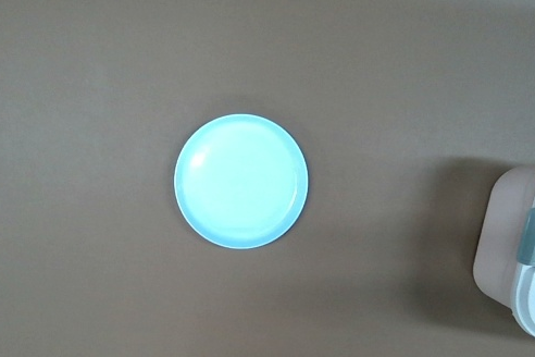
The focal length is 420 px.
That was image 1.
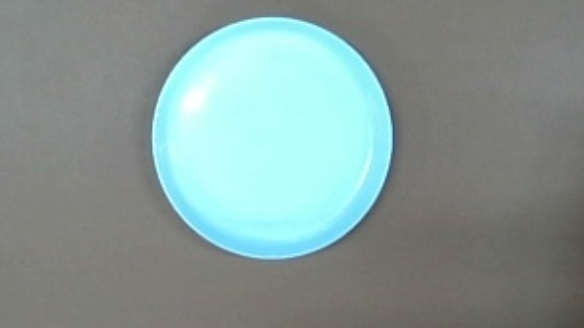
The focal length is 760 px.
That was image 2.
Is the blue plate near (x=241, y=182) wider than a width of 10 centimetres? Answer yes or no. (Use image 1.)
yes
